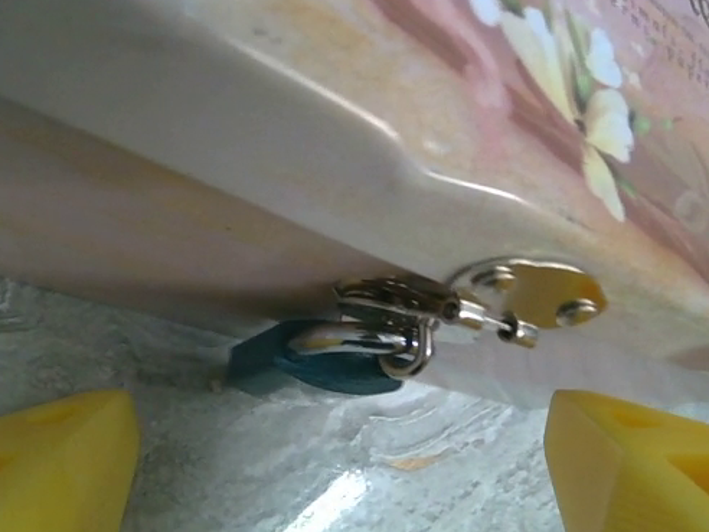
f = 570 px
Prompt: How far does the hasp near (532, 294) sit to either side of the jaws?
Response: right: 22 millimetres

Prompt: How far should the fingers shift up or down, in the wrist frame, to be in line with the hasp near (532, 294)?
Response: up: 35 millimetres

Prompt: Give the end-effector-frame move to the padlock near (319, 361), all three parts.
Response: left: 4 millimetres, up: 11 millimetres and forward: 3 millimetres

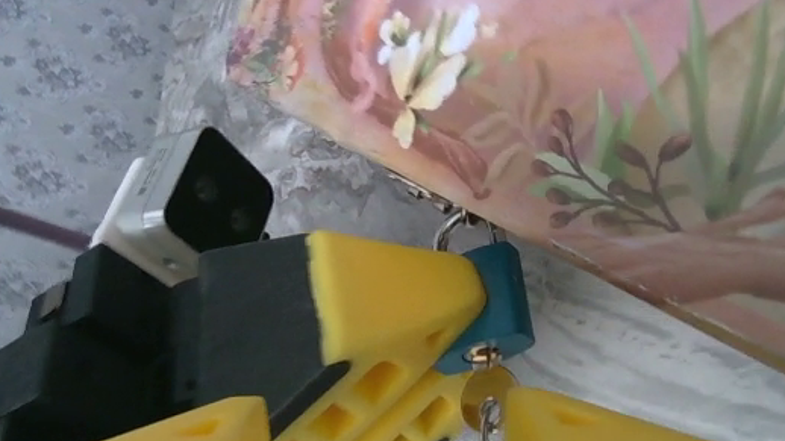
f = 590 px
Prompt: How far does the small blue padlock near (502, 296) sit to either side of the jaws?
Response: right: 25 millimetres

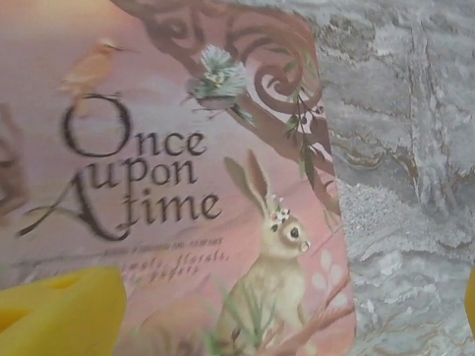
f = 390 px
Prompt: How far does the tin box near (148, 173) sit to either side of the jaws?
Response: left: 60 millimetres

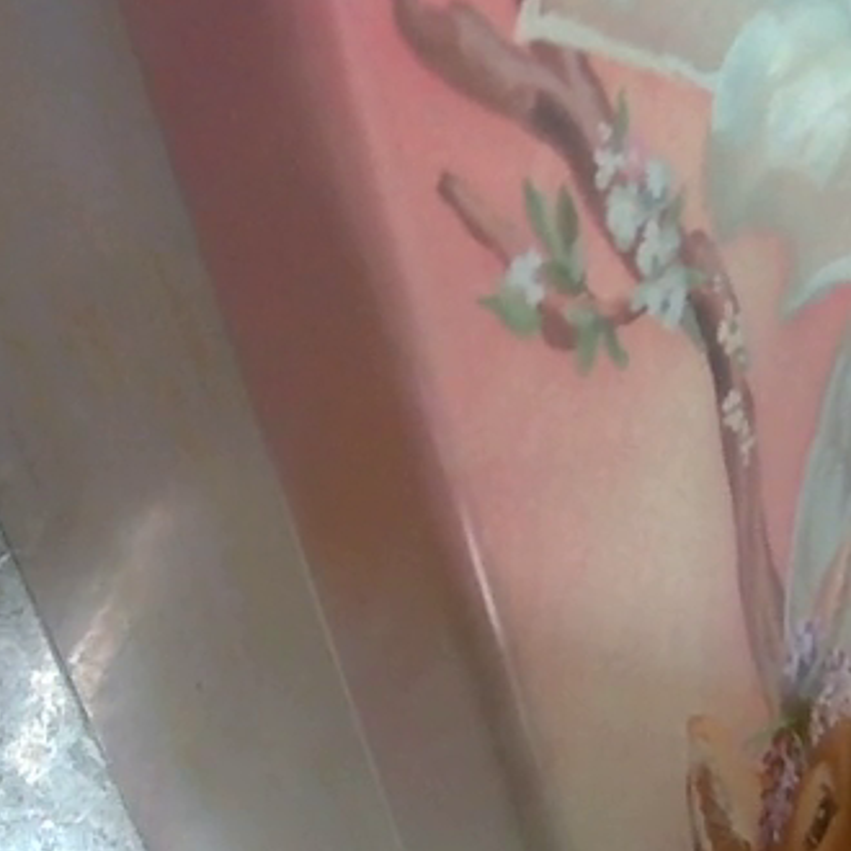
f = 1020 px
Prompt: How far does the tin near (547, 315) sit to either side of the jaws?
Response: right: 12 millimetres

